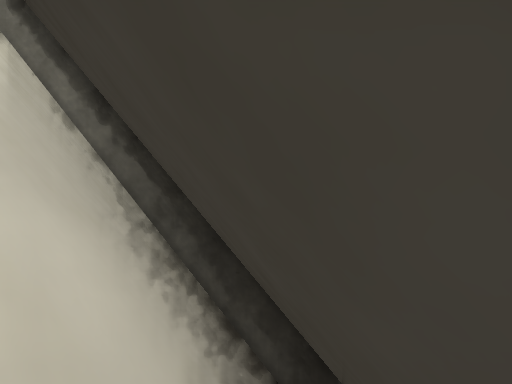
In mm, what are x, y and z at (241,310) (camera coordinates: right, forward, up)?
(-54, 1466, -438)

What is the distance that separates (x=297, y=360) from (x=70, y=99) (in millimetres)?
1417

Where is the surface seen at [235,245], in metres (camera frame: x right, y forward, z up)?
(-0.060, 1.162, -0.157)

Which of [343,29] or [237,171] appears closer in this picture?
[343,29]

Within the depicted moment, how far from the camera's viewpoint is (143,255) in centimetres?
73.9

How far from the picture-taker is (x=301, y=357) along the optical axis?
1.42 meters

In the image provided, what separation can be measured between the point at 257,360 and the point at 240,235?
66.2 centimetres

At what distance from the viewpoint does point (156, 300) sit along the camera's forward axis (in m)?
0.55

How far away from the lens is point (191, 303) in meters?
0.86

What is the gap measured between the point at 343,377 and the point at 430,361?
0.94 metres

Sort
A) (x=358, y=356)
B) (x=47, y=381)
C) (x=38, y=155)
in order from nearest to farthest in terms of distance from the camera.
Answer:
(x=47, y=381) → (x=38, y=155) → (x=358, y=356)

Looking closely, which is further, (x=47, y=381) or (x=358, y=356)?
(x=358, y=356)

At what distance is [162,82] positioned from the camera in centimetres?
42.4

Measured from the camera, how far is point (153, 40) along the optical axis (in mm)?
334

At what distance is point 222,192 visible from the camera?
0.62 metres

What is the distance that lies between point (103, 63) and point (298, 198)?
660 millimetres

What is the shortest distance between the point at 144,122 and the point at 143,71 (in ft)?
1.53

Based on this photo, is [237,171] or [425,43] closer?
[425,43]

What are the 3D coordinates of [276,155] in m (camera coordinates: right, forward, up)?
(0.014, 0.267, 0.025)

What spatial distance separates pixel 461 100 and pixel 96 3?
1.440 ft

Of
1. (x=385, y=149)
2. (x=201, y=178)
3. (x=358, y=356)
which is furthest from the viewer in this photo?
(x=201, y=178)

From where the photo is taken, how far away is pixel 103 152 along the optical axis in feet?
5.41

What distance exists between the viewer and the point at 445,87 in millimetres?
106
